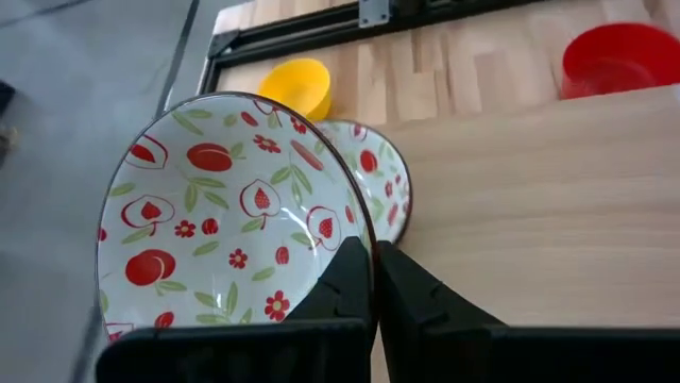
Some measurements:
- Give me the range from the camera to point [595, 298]. I need it in m. Round it. Answer in a sentence.
- It's about 0.2 meters away.
- Need to know the nearer one: the fruit-patterned bowl at [230, 217] or point [19, 339]. Tell me briefly.
- The fruit-patterned bowl at [230, 217], I think.
- Is the distance from the camera to point [304, 311] smaller than the distance from the camera to point [80, 122]?
- yes
- For this image, is point [129, 23] less than 4 meters away from the camera?
- yes
- how far is it point [80, 122] to the fruit-patterned bowl at [230, 217]
I need it in m. Round it. Tell me briefly.
- About 2.8 meters, straight-line.
- What is the distance between the camera and point [136, 103]? I need it in m. Round it. Answer in a sentence.
- I'd say 2.2 meters.
- Depth to point [169, 92], please. I need it in m. Round it. Tell me briefly.
- About 2.2 meters from the camera.
